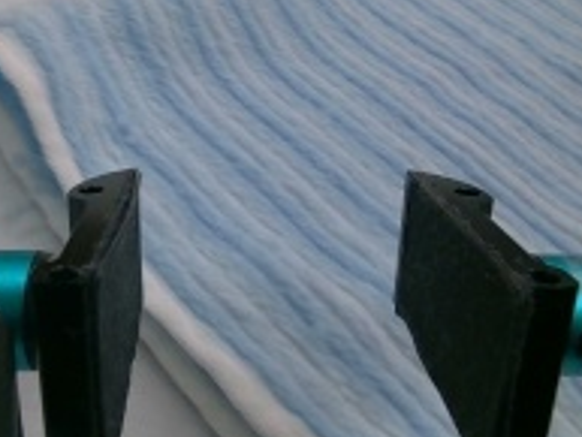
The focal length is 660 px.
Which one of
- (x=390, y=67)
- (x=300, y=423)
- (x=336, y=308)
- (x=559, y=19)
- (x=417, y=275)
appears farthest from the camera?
(x=559, y=19)

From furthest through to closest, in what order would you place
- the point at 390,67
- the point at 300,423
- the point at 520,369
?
1. the point at 390,67
2. the point at 300,423
3. the point at 520,369

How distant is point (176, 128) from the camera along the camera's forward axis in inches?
7.32

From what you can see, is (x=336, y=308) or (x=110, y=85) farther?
(x=110, y=85)

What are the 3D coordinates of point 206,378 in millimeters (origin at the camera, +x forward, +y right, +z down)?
(142, -19, 34)

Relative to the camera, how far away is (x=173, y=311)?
5.87 inches

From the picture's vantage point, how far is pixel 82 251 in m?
0.07

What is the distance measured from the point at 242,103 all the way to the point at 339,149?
0.106ft

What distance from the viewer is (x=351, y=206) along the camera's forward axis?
0.18m

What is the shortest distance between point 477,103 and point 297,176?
0.265 feet

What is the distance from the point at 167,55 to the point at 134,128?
0.03 meters

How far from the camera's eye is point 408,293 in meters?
0.11

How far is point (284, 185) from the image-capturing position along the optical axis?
18.3cm

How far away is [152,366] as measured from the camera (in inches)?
5.50

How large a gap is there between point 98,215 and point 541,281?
2.13 inches

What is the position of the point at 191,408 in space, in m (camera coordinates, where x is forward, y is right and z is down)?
(0.137, -0.021, 0.040)

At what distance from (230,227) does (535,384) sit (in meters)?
0.10

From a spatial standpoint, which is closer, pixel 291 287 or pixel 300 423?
pixel 300 423

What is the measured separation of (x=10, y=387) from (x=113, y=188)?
0.04 meters

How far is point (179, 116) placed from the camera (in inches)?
7.45

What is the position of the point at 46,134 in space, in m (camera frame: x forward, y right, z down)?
(0.155, -0.060, -0.021)

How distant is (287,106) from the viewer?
0.670 ft

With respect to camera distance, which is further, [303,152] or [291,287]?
[303,152]
